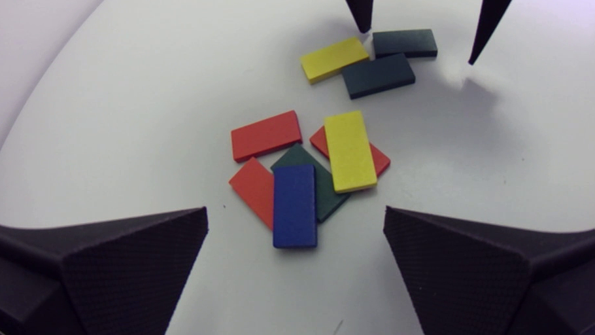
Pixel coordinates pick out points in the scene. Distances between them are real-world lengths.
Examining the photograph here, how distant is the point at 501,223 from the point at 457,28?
0.135 m

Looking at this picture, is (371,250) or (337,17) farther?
(337,17)

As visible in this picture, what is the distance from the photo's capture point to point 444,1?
7.20 inches

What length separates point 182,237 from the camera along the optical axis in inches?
3.62

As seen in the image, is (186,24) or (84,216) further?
(186,24)

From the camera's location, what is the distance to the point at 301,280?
0.463 ft

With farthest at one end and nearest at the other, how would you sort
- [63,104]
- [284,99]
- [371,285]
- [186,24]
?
[63,104] > [186,24] > [284,99] > [371,285]

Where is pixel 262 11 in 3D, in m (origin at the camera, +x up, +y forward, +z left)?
(0.132, 0.228, 0.030)

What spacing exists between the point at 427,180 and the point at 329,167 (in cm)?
5.2

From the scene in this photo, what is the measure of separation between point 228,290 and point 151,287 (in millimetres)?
82

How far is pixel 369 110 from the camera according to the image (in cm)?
16.6

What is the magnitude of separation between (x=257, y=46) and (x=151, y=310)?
7.59 inches

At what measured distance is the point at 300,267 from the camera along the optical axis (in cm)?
14.4

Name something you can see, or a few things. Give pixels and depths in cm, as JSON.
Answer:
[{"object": "blue brick", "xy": [293, 206], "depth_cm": 14.4}]

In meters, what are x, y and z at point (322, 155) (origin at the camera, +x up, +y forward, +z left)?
(0.007, 0.163, -0.014)

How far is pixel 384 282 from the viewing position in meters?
0.130

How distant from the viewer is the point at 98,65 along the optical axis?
0.281m

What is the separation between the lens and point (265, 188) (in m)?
0.159
